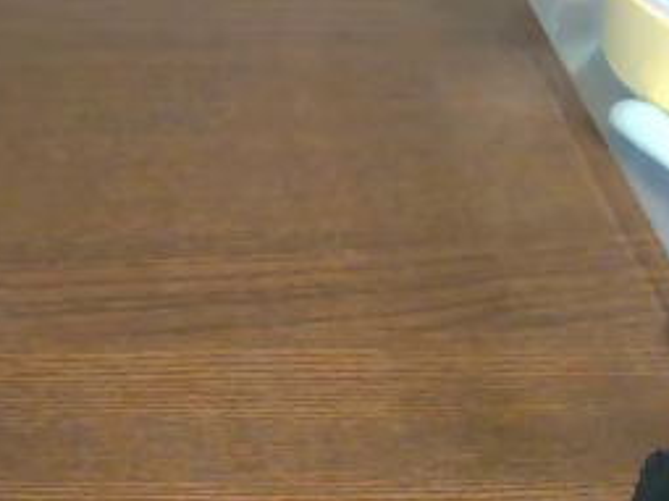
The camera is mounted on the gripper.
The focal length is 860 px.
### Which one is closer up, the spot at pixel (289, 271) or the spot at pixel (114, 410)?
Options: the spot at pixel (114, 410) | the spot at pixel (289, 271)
the spot at pixel (114, 410)

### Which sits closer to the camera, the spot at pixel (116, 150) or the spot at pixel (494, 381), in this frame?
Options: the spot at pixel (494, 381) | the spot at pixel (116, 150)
the spot at pixel (494, 381)

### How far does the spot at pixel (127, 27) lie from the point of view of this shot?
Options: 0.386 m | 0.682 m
0.386 m

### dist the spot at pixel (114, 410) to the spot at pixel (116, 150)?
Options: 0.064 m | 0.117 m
0.117 m

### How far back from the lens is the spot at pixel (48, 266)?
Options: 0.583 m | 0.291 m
0.291 m

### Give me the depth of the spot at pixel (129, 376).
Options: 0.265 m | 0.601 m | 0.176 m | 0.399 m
0.265 m

